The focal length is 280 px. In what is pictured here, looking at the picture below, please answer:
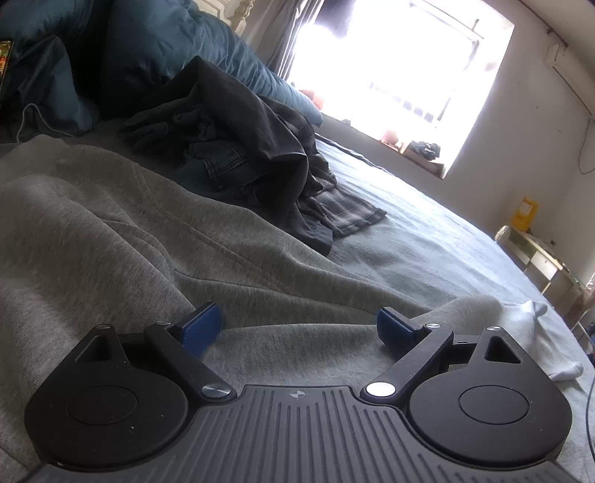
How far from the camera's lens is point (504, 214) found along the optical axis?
1.861 metres

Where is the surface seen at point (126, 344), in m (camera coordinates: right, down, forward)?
(-0.063, 0.036, 0.082)

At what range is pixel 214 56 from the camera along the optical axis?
19.41 inches

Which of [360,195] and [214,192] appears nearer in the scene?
[214,192]

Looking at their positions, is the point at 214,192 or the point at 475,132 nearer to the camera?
the point at 214,192

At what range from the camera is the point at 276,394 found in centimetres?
6.1

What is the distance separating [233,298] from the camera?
0.153m

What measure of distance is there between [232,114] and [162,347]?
0.280 meters

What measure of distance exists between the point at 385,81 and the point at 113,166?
255.3 centimetres

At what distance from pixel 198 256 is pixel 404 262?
296 millimetres

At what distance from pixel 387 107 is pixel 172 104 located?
2436 millimetres

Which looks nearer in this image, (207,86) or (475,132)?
(207,86)

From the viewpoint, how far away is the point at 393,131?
86.51 inches

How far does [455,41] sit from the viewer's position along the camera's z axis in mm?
1789

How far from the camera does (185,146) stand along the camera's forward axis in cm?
30.8

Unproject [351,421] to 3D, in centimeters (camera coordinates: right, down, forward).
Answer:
(1.1, 3.8, 5.1)

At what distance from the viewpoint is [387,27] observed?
1.811m

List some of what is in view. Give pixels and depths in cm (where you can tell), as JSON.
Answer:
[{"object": "pale wall", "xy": [539, 123]}, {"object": "low cabinet", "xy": [539, 256], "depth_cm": 142.3}, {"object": "bed", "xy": [427, 230]}]
